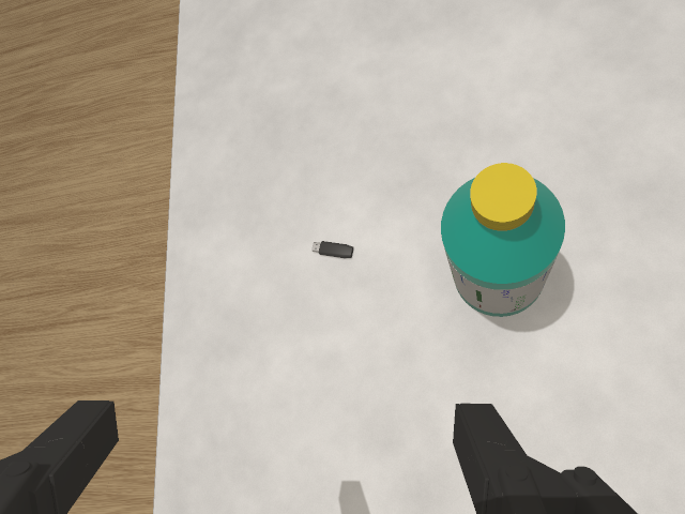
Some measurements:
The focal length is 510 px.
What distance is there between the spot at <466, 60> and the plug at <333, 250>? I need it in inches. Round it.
The actual distance between the spot at <466, 60> and the plug at <333, 250> is close to 8 inches.
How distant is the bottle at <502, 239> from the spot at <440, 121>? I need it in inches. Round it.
The straight-line distance between the spot at <440, 121> and the bottle at <502, 239> is 8 inches.
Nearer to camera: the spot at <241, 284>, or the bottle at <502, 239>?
Looking at the spot at <241, 284> and the bottle at <502, 239>, the camera sits closer to the bottle at <502, 239>.
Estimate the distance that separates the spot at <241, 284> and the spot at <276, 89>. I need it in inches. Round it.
The 3D distance between the spot at <241, 284> and the spot at <276, 89> comes to 8 inches.
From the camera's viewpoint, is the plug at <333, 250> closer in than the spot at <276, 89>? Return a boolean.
True
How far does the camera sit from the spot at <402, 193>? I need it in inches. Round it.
Looking through the camera, the spot at <402, 193> is about 17 inches away.
